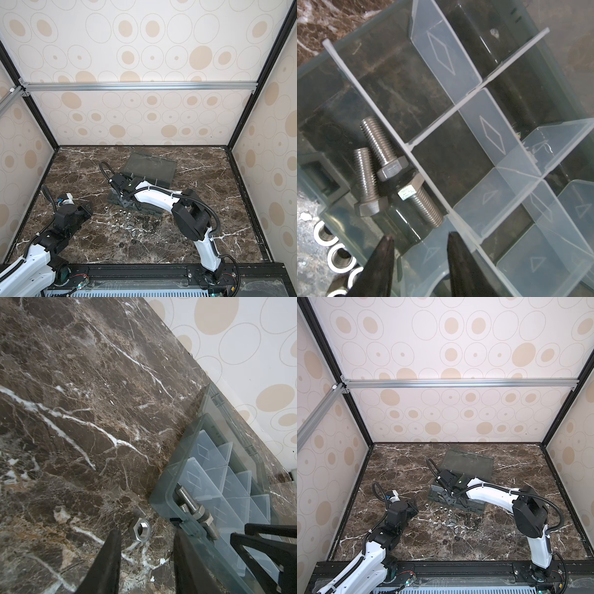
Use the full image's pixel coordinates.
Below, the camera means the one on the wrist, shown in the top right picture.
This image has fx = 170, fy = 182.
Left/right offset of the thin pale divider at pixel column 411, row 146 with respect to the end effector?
From here, 5 mm left.
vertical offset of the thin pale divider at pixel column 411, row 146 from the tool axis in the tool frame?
It's 42 mm up.
